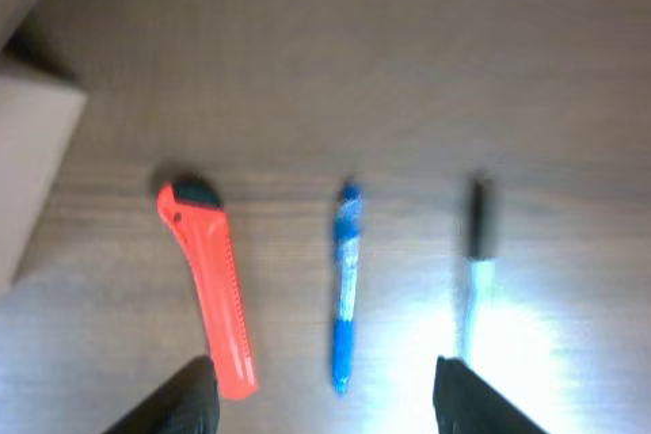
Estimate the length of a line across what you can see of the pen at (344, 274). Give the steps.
Actual size ≈ 14.4 cm
Edges: (338, 393), (349, 181)
Size in pixels = √((349 − 338)² + (393 − 181)²) = 212 px
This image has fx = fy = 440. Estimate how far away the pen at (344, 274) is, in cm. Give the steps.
Depth = focal length × actual size / size in pixels = 440 × 14.4 / 212 = 29.9 cm
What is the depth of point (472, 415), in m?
0.07
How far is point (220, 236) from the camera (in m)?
0.26
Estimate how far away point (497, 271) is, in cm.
30.0
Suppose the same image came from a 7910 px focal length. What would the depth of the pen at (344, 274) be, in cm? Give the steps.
Depth = focal length × actual size / size in pixels = 7910 × 14.4 / 212 = 537.3 cm
